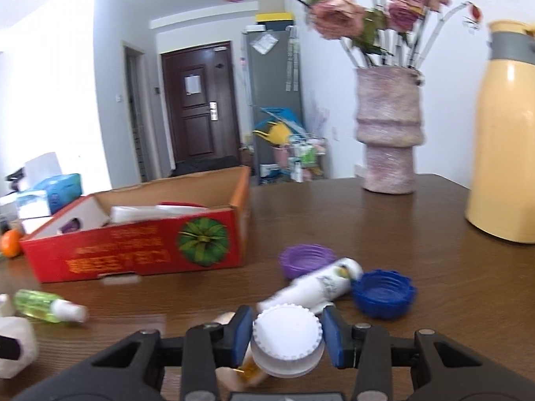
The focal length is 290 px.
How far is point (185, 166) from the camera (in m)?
1.741
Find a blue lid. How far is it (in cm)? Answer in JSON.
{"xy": [383, 292], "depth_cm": 24.0}
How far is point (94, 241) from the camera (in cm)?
29.2
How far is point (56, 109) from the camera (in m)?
1.960
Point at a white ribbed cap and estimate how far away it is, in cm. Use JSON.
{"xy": [287, 331], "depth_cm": 11.8}
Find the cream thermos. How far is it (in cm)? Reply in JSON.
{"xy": [517, 136], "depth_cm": 26.8}
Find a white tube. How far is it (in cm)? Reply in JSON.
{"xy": [318, 282], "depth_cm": 24.3}
